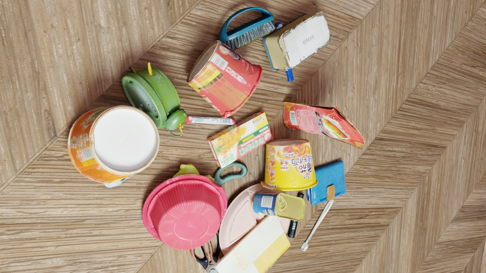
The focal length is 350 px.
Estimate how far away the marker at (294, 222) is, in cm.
99.5
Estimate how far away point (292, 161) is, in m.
0.815
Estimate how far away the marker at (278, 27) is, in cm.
85.6
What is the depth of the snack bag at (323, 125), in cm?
83.5
